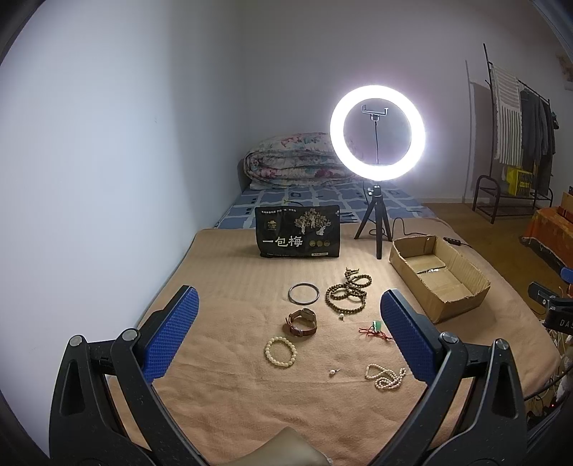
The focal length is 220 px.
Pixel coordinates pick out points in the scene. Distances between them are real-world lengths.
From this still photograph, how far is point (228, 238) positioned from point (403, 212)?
75.3 cm

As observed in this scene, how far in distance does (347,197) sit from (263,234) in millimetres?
667

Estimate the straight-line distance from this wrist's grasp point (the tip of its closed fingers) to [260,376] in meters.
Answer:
0.281

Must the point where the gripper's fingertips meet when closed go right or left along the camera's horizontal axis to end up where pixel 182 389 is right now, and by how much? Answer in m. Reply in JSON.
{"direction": "left", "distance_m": 0.179}

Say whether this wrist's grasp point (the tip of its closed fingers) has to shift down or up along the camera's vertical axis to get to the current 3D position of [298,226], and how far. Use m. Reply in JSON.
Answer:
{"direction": "up", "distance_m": 0.037}

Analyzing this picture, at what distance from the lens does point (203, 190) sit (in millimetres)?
835

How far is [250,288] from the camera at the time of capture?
521 mm

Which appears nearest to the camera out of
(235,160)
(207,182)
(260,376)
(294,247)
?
(260,376)

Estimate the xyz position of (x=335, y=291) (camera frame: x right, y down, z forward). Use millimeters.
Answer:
(111, 149, 487)

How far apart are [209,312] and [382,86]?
689mm

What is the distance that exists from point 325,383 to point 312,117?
5.600 feet

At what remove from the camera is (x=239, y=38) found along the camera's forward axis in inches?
45.85

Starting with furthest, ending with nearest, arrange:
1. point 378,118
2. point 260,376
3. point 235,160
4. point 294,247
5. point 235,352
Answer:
point 235,160, point 294,247, point 378,118, point 235,352, point 260,376

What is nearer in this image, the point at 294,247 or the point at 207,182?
the point at 294,247

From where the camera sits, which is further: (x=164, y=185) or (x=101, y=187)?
(x=164, y=185)

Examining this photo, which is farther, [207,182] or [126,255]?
[207,182]

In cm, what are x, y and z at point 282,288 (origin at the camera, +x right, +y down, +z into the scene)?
(-1.2, 14.8, 51.4)

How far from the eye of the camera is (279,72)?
142.7 centimetres

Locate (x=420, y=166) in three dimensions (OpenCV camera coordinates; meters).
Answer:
(1.241, -0.564, 1.737)

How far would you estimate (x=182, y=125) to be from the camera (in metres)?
0.640

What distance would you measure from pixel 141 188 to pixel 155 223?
0.107 meters

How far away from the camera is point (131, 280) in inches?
16.15

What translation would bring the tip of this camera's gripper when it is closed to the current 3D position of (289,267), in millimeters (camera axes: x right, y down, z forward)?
(7, 76, 457)

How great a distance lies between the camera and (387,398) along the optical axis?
237 mm

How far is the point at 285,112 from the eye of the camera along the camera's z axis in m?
1.575

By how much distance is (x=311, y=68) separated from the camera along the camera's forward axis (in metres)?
1.397

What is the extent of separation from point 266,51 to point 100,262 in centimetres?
178.6
